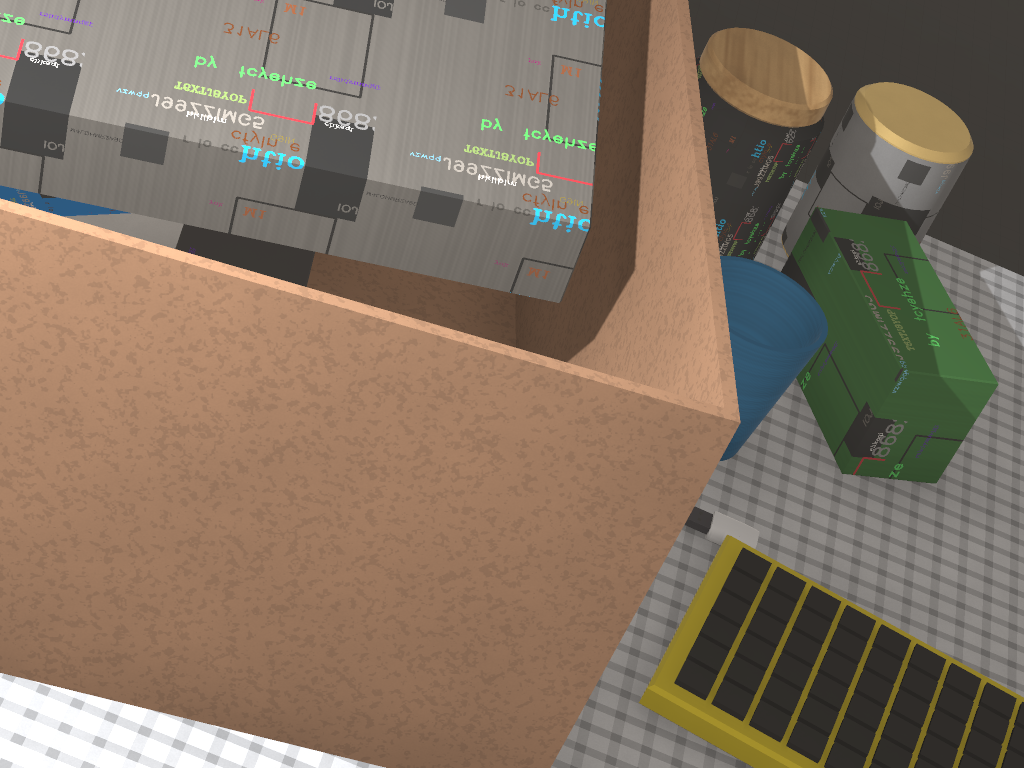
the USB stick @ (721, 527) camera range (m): 1.19
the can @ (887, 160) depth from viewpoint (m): 1.35
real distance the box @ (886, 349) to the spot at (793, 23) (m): 2.60
